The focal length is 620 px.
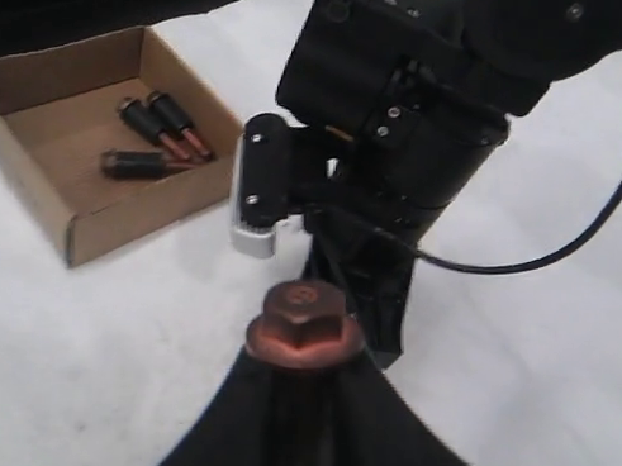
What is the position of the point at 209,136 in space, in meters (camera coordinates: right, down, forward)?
(-0.081, -0.078, 0.498)

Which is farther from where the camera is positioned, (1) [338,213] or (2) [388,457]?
(1) [338,213]

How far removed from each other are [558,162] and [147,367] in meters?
0.458

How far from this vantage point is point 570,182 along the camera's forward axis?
0.624 meters

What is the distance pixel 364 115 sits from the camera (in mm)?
282

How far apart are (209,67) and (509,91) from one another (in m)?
0.382

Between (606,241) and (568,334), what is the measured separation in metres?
0.128

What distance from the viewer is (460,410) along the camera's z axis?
43.3cm

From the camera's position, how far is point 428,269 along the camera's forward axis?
50.6 centimetres

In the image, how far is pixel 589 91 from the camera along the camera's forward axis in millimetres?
738

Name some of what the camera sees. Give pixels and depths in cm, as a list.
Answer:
- copper-coloured bolt (304, 319): 10.1 cm
- cardboard box (145, 207): 42.2 cm

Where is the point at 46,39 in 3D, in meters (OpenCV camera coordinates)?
(-0.238, -0.174, 0.556)

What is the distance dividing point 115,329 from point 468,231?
0.305m

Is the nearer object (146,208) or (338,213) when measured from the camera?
(338,213)

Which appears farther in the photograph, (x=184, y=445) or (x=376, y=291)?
(x=376, y=291)

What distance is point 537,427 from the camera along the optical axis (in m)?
0.443

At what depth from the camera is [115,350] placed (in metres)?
0.388

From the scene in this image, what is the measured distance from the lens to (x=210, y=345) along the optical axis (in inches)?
16.12
